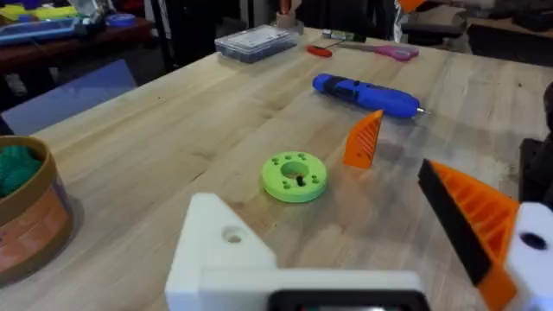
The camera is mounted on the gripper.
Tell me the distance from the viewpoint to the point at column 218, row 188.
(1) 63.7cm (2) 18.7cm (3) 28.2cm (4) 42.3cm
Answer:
4
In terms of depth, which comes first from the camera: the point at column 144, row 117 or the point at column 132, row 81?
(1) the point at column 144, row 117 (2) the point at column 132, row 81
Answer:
1
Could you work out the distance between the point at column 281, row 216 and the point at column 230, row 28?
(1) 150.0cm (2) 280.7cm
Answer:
2
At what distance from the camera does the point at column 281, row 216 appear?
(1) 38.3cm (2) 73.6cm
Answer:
1
